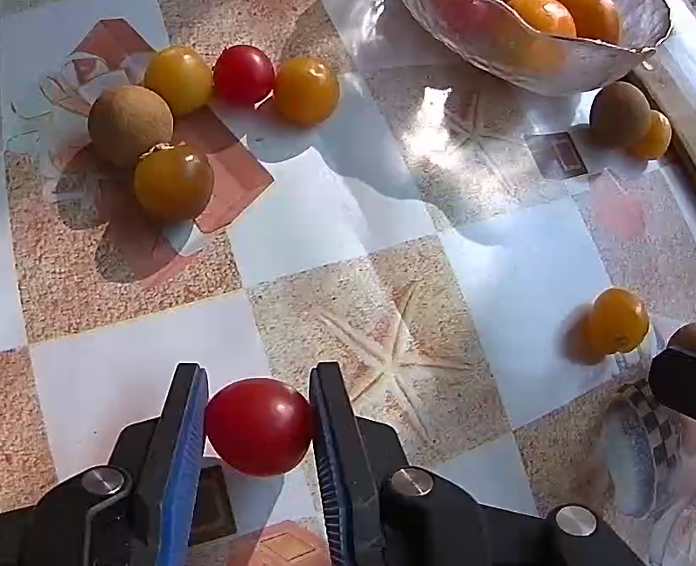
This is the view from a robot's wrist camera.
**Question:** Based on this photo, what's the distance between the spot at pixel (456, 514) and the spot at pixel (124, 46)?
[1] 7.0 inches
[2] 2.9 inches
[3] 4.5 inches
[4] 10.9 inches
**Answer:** 1

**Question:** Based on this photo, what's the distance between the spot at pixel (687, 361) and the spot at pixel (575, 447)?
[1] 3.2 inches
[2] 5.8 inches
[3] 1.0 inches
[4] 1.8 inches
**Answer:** 4

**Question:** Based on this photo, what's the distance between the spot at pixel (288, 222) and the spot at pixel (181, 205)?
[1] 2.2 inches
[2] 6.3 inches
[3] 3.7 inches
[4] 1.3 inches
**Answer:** 4

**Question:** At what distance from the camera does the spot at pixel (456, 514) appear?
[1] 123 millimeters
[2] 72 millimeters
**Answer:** 2

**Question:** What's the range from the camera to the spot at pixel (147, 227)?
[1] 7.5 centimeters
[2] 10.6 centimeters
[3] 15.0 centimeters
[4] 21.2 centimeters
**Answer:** 3

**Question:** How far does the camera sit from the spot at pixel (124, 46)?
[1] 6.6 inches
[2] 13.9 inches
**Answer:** 1

